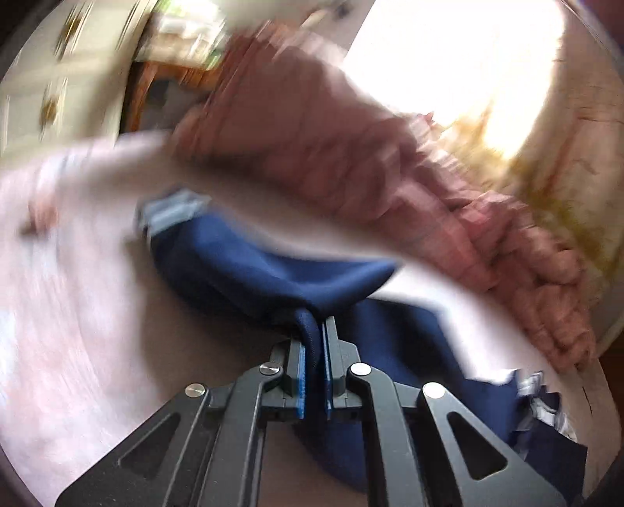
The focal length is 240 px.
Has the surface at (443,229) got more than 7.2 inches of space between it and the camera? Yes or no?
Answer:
yes
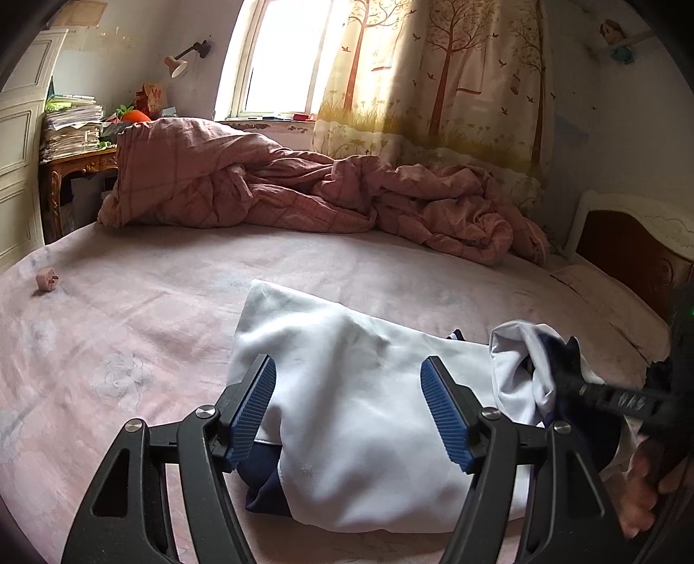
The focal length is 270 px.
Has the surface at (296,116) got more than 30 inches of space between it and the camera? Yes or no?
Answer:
yes
